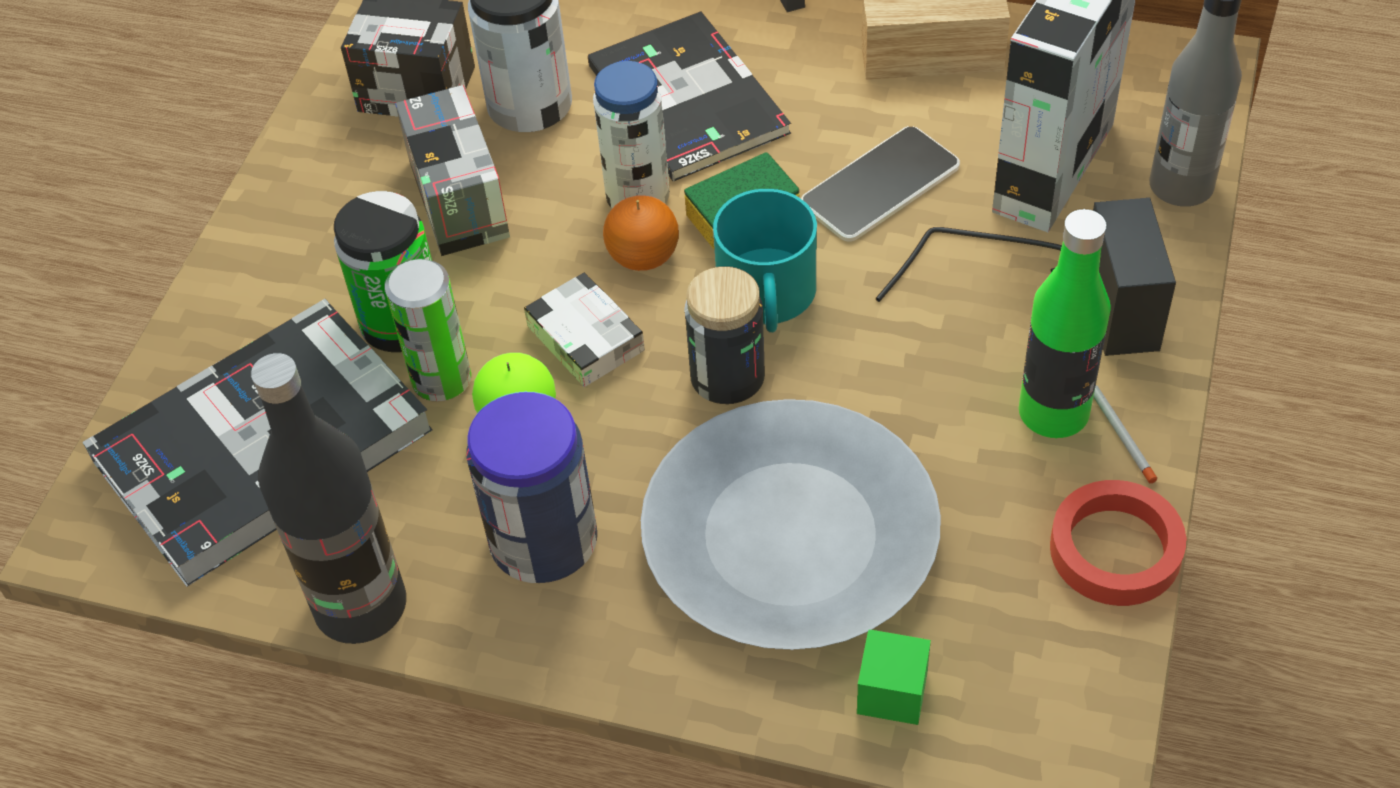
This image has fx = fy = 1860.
Give me the range from the camera to the jar at <374, 254>.
=> 1.55 metres
please estimate depth for the box at <453, 170>
=> 1.68 metres
the spot at pixel <763, 778> or the spot at pixel <872, 710> nearer to camera
=> the spot at pixel <872, 710>
Which would the camera see as farther away: the spot at pixel <552, 538> or the spot at pixel <924, 22>?
=> the spot at pixel <924, 22>
Estimate the distance from the camera to the spot at pixel <365, 438>.
=> 1.56 metres
What's the camera depth reading for the spot at pixel <483, 719>?
=> 2.43 metres
